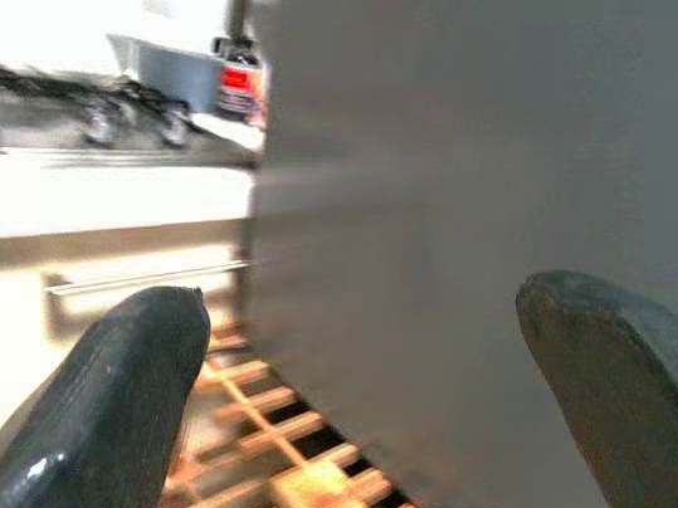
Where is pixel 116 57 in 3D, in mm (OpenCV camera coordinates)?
(-307, -272, 685)

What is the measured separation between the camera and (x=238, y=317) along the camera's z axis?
0.57 m

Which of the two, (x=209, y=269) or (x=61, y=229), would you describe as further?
(x=209, y=269)

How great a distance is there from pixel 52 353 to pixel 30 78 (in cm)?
39.9

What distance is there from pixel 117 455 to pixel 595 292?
7.3 cm

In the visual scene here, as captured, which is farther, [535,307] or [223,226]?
[223,226]

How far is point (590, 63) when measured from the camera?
0.25 metres

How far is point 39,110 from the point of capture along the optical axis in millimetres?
584

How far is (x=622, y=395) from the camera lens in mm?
73

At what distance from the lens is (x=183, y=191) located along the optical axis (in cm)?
46.0

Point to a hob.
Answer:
(83,122)

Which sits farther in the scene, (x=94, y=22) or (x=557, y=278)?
(x=94, y=22)

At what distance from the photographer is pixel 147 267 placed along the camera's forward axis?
0.48 m

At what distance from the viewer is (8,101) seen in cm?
59.4

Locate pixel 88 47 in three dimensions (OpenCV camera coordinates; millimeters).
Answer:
(-327, -270, 646)

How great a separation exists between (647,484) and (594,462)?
14mm

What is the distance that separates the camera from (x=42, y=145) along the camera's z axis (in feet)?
1.50

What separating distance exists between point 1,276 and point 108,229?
89 millimetres
